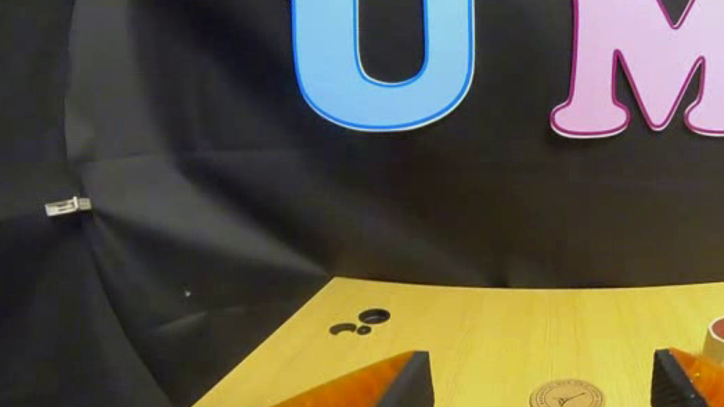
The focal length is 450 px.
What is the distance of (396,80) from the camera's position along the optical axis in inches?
24.45

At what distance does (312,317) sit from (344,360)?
141mm

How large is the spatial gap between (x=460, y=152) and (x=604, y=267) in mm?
325

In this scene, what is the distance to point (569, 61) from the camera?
0.535 meters

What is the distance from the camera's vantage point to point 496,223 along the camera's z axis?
0.674 m

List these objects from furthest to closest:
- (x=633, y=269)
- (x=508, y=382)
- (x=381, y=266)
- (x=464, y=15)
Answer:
(x=381, y=266) > (x=633, y=269) > (x=464, y=15) > (x=508, y=382)

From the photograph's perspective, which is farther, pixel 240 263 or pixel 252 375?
pixel 240 263

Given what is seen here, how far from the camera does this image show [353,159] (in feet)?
2.318

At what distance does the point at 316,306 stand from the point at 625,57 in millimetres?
670

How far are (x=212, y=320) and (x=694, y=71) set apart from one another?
956 mm

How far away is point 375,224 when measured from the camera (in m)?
0.745

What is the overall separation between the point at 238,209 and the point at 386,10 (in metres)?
0.453

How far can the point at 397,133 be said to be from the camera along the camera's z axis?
66.5cm

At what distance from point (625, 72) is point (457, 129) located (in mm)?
264

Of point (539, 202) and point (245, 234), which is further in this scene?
point (245, 234)

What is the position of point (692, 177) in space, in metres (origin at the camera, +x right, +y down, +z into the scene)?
(0.491, -0.036, 0.530)

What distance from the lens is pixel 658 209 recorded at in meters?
0.573

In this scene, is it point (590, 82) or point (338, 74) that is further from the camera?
point (338, 74)

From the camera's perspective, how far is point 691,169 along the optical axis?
0.526 meters

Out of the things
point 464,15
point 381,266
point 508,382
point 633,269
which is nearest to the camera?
point 508,382

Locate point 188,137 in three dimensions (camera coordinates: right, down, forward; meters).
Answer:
(-0.325, -0.119, 0.761)

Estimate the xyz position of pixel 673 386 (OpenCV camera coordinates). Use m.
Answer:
(0.087, 0.069, 0.101)

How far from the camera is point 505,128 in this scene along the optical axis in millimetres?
603
